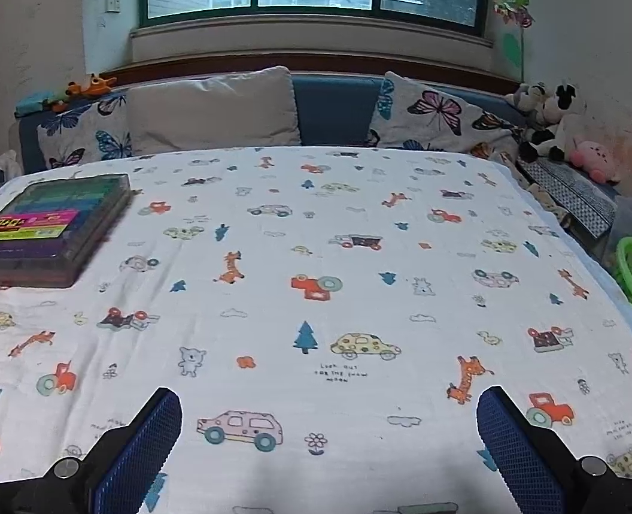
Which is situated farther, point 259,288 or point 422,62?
point 422,62

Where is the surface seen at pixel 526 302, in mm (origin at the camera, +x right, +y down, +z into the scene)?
(208, 41, 320)

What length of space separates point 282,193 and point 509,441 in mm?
440

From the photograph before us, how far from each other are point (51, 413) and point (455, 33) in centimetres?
231.5

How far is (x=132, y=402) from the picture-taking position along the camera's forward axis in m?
0.218

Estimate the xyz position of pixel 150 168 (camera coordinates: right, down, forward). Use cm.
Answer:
(-28.3, -15.7, 57.8)

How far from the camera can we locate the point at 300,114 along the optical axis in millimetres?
1278

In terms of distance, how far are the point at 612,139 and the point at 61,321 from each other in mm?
1624

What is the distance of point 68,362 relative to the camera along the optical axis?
24.0 cm

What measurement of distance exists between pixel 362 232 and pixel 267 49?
1.724m

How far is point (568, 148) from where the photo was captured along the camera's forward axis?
3.670 feet

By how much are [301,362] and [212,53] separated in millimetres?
1936

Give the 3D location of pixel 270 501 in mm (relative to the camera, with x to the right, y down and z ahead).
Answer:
(-26, 135, 172)

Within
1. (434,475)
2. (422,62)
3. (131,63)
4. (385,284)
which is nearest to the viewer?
(434,475)

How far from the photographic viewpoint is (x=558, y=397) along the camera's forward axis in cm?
22.6

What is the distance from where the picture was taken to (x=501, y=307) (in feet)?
1.028

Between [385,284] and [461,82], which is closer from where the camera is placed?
[385,284]

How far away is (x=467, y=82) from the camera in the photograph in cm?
151.0

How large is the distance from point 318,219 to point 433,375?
0.237 metres

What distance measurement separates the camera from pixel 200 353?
10.25 inches

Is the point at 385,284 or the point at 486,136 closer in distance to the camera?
the point at 385,284

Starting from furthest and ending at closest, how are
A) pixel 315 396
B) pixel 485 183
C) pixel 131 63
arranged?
pixel 131 63
pixel 485 183
pixel 315 396

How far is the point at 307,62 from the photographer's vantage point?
145.5cm
